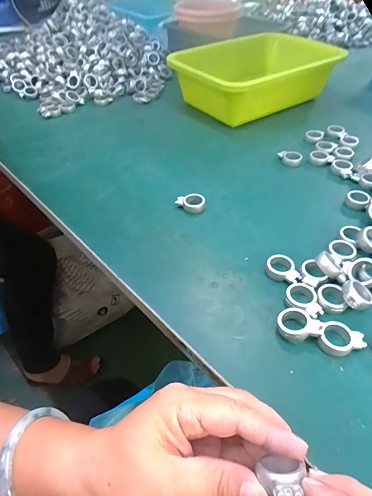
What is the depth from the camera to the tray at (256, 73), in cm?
58.1
